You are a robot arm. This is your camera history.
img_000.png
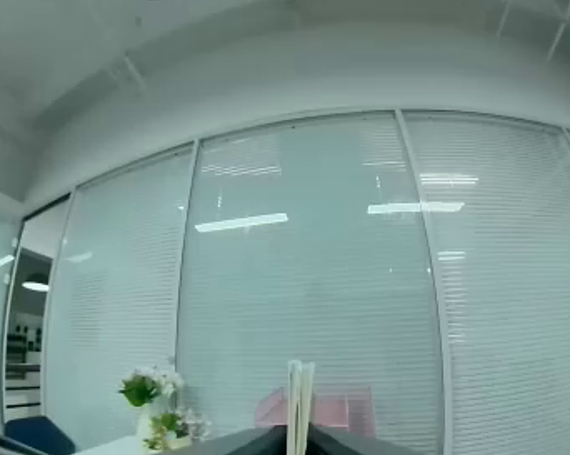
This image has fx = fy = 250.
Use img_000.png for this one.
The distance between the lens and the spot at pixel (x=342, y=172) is 1.19 metres.
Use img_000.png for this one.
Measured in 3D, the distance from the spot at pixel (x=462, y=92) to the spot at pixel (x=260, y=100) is 1.23 metres.
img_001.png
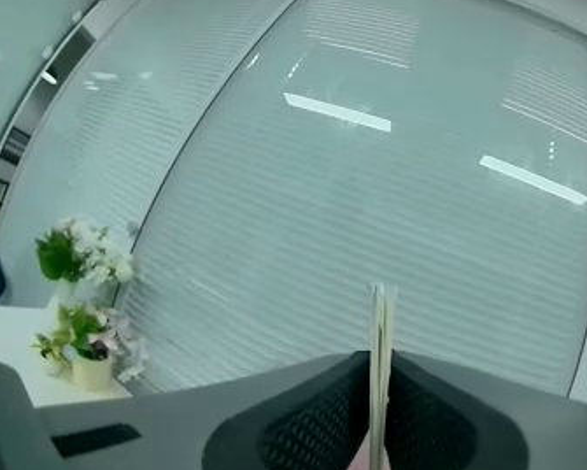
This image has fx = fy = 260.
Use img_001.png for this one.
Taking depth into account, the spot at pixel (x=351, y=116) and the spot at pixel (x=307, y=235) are 0.31 metres apart.
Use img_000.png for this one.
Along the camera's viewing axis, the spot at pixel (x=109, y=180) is 1.67 metres out.
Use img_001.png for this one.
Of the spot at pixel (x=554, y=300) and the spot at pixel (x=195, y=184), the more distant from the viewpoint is the spot at pixel (x=195, y=184).
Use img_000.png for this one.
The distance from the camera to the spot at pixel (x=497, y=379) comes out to 0.62 metres.
